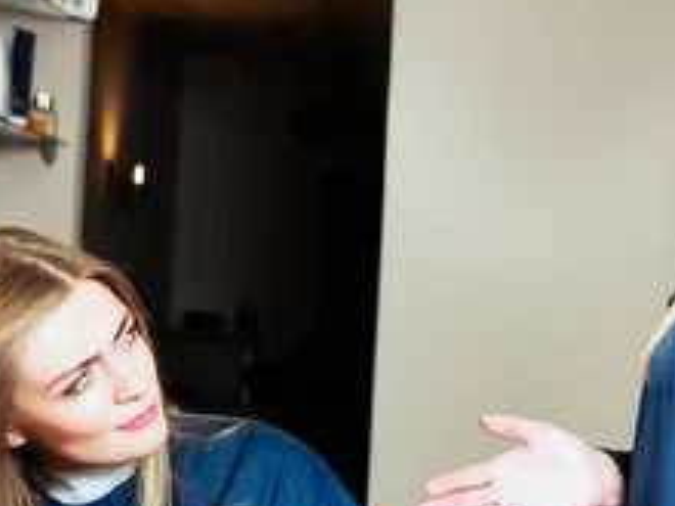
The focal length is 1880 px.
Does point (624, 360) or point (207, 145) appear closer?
point (624, 360)

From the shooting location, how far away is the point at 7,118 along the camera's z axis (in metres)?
3.74

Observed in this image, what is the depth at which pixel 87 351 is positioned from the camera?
1.68 meters

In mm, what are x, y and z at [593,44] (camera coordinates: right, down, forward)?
(545, -443, 4021)

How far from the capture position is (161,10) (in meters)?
5.38

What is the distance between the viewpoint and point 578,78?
4025mm

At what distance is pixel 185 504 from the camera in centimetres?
181

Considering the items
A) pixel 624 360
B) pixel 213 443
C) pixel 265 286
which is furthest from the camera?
pixel 265 286

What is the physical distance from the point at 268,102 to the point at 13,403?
3.94 metres

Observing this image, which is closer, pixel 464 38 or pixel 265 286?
pixel 464 38

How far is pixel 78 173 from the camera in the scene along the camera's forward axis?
13.5ft

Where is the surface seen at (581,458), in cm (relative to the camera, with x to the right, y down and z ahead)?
(22, 19, 172)

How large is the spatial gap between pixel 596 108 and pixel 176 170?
176 cm

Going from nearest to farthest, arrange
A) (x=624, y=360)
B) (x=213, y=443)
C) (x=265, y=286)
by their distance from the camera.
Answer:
(x=213, y=443) < (x=624, y=360) < (x=265, y=286)

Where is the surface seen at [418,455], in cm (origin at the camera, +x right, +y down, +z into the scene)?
(18, 44, 403)

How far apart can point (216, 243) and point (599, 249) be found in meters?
1.77

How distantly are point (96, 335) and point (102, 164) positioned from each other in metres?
2.88

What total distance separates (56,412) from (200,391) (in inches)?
102

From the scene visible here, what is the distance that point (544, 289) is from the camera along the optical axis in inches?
158

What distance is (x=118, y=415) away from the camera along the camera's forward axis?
1.69m

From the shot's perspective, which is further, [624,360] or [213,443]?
[624,360]

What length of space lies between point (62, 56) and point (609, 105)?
3.83 feet

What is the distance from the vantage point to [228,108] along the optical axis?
5624mm
